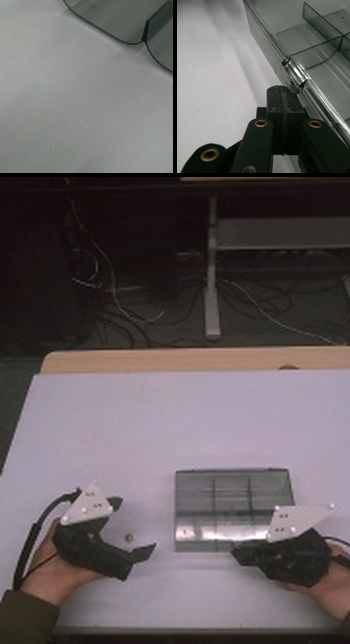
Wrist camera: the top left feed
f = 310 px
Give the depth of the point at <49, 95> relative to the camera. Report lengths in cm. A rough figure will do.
16 centimeters
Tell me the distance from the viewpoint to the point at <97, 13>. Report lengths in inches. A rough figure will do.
7 inches
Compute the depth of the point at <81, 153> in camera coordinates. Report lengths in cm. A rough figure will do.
14 centimeters
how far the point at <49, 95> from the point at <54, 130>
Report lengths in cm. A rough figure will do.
2 centimeters
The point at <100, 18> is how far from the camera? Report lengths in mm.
175 millimeters
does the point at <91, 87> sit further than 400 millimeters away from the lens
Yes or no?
No
